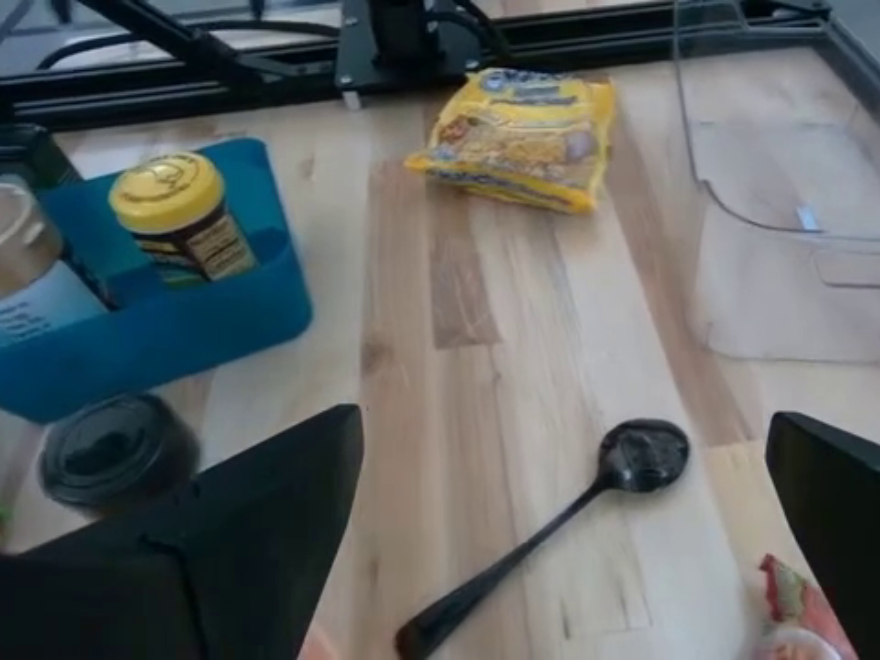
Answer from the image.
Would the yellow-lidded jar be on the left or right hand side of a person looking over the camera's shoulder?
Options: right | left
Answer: left
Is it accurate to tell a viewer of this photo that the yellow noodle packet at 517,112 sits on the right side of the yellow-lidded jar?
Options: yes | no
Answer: yes
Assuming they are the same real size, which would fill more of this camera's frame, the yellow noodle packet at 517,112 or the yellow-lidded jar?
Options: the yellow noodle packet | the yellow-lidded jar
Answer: the yellow-lidded jar
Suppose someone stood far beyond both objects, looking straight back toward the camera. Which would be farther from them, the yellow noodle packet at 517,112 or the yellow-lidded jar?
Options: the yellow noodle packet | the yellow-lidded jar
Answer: the yellow-lidded jar
